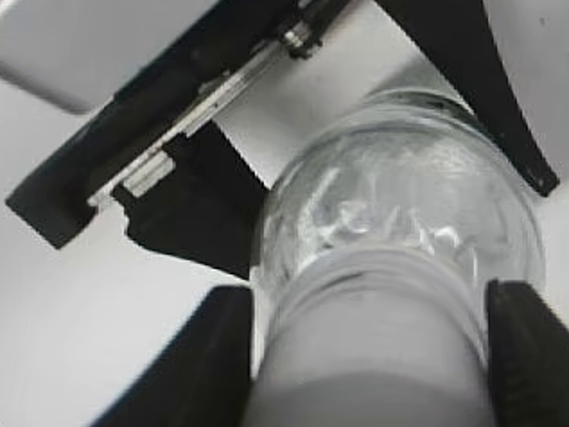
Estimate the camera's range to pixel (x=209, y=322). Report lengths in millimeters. 107
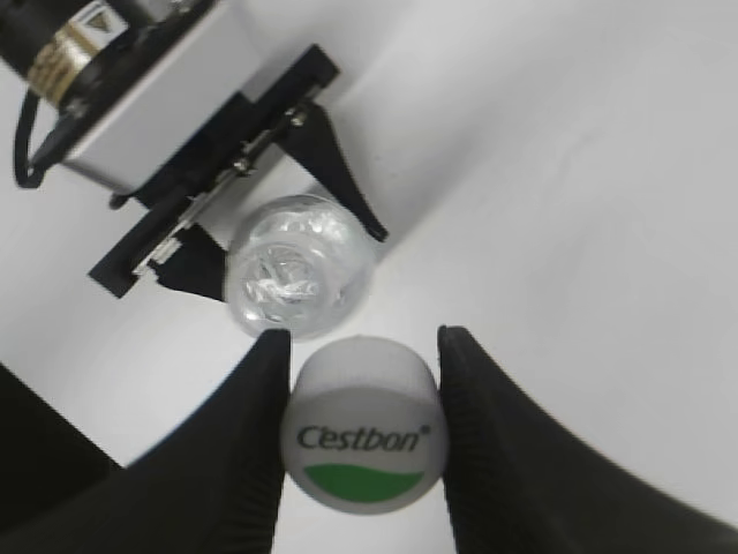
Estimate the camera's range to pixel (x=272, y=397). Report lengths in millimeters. 96
